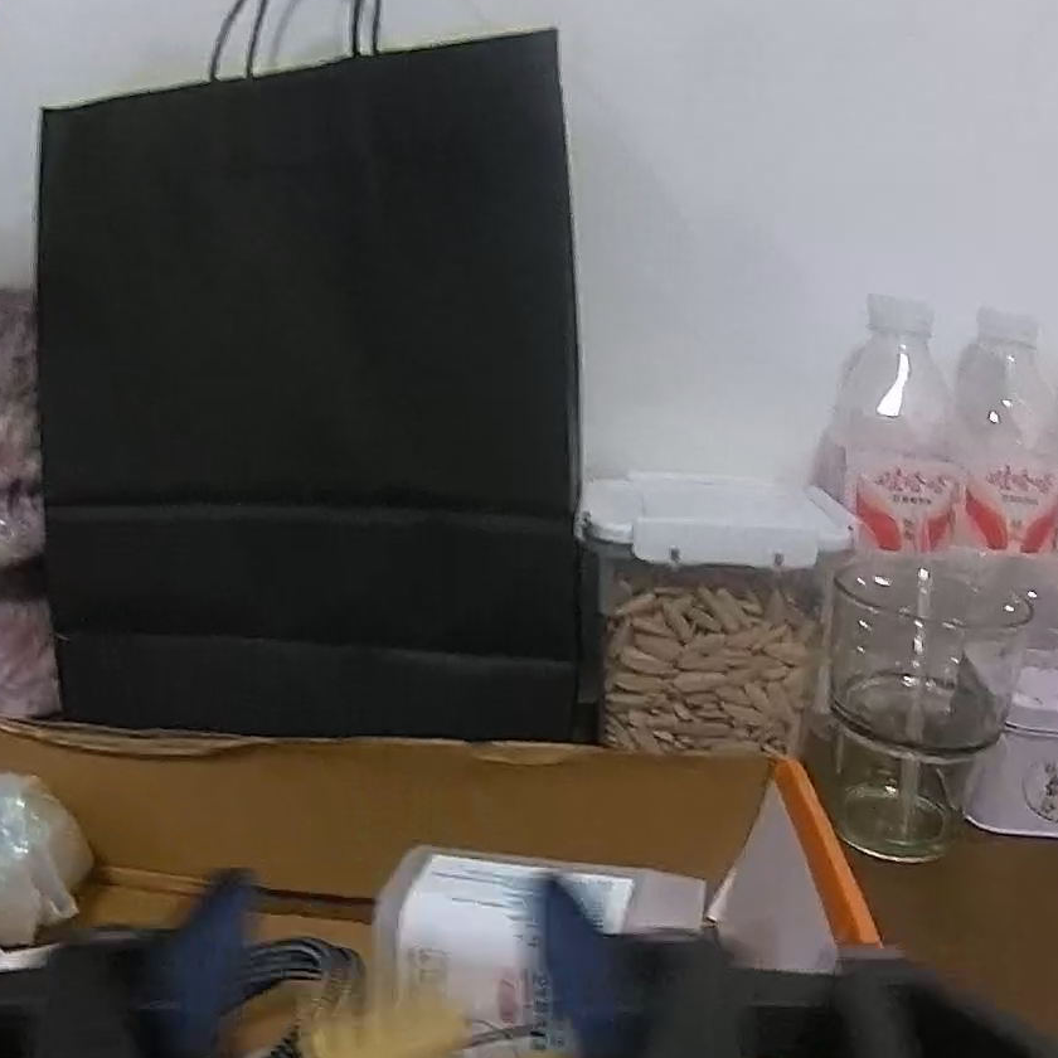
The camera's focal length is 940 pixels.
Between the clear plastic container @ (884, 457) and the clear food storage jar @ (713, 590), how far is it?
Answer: 11.7 centimeters
